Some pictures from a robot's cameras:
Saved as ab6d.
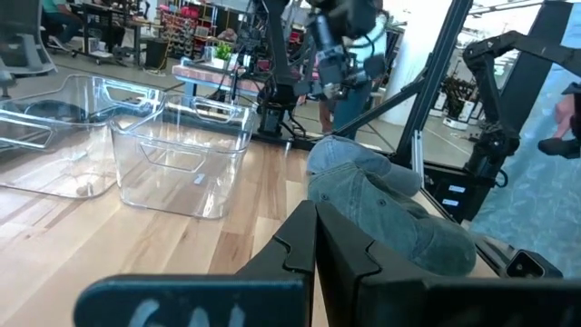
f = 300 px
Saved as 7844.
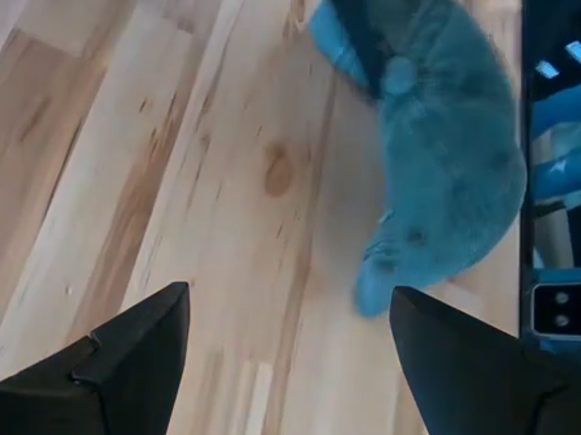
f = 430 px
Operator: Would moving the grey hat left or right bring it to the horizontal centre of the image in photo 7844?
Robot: left
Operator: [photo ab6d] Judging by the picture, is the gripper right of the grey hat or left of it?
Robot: left
